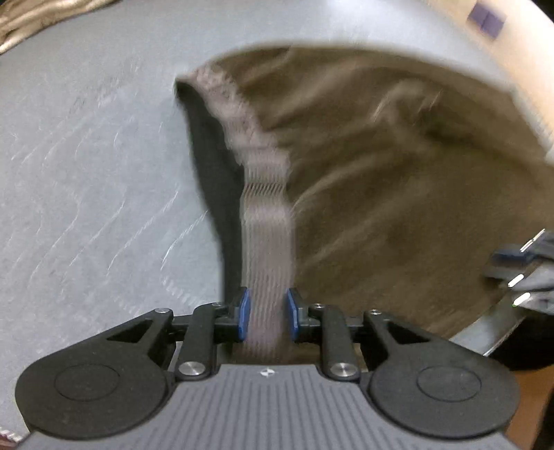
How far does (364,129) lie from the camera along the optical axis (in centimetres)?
25.6

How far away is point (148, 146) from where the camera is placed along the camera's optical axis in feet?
0.808

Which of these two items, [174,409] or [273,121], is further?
[273,121]

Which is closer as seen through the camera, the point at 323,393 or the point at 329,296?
the point at 323,393

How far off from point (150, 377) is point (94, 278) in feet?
0.628

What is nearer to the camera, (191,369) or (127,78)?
(191,369)

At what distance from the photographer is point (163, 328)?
0.085 meters

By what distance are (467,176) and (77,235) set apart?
0.469 meters

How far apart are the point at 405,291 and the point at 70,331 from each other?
0.312 metres

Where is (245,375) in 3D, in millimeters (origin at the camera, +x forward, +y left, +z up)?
(61, 7, -37)

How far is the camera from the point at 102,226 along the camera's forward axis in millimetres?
212

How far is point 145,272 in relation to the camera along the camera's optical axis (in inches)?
8.04

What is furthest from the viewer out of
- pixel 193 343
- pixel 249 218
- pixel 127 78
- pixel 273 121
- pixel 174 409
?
pixel 127 78

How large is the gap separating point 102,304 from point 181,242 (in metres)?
0.094

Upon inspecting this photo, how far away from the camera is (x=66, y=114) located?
0.253 meters

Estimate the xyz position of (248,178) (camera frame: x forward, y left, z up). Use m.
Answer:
(0.193, 0.017, 0.043)

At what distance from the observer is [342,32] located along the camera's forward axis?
388 millimetres

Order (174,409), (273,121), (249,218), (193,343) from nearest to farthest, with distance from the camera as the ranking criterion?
(174,409) → (193,343) → (249,218) → (273,121)

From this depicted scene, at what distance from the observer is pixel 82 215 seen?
0.212 m

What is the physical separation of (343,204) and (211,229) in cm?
12.0

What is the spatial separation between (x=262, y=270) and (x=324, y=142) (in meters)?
0.146

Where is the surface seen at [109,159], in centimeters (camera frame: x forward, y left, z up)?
(23.6, 17.6, 8.2)

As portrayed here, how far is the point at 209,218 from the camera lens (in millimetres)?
227
